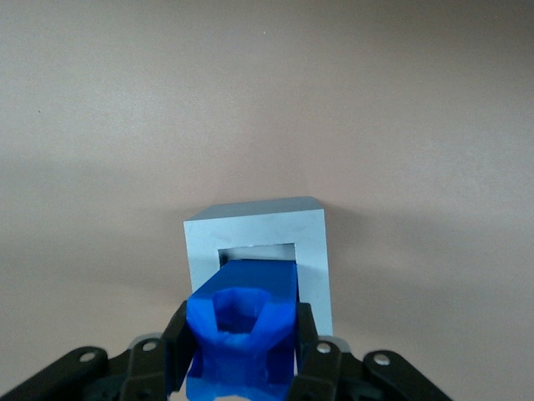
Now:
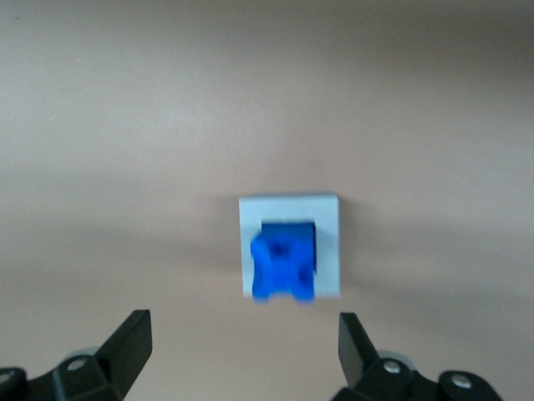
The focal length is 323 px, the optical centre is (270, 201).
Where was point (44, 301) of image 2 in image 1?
out of view
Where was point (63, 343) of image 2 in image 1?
out of view
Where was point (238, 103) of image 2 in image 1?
[189, 76]
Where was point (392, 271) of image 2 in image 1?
[389, 298]
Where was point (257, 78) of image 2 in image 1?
[215, 44]
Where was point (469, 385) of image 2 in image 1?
on the gripper
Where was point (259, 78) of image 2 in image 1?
[219, 44]
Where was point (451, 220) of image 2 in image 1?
[464, 234]
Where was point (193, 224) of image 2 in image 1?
[130, 240]
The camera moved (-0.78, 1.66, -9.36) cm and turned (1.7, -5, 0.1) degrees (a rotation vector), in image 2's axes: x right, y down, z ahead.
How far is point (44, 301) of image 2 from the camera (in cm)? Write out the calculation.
Same point in image 1: out of view, so can't triangulate
Depth by eye ≈ 43.5 cm
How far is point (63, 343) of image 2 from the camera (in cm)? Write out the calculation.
Same point in image 1: out of view, so can't triangulate
Depth by eye ≈ 43.7 cm
